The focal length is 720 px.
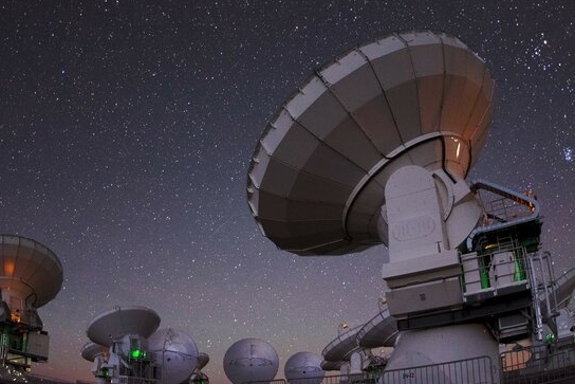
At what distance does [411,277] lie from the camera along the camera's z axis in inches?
722

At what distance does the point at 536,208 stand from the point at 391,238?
3.74 metres

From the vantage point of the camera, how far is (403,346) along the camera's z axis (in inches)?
741

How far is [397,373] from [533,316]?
361 cm

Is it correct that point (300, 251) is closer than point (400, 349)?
No

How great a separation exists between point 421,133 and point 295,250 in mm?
5981

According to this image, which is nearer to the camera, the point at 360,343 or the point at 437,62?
the point at 437,62

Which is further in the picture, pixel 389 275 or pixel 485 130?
pixel 485 130

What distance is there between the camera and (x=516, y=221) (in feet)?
59.8

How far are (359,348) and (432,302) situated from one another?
20.2m

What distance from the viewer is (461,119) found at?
2041cm

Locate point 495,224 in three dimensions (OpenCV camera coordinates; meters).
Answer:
(5.36, 0.85, 18.55)

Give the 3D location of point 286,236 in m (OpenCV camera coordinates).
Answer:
(-0.02, 1.37, 22.07)

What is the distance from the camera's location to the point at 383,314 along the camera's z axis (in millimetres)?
33677

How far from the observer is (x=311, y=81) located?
19.1m

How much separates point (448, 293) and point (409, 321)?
133cm

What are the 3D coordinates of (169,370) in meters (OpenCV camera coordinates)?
(-6.45, 9.77, 39.06)

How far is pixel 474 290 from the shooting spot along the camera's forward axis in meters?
18.0

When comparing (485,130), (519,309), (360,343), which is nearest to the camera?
(519,309)

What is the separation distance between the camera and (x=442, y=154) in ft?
65.6

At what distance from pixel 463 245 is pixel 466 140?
3823 millimetres

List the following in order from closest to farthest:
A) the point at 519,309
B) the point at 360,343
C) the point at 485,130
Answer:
the point at 519,309
the point at 485,130
the point at 360,343

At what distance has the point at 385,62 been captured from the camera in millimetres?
18673
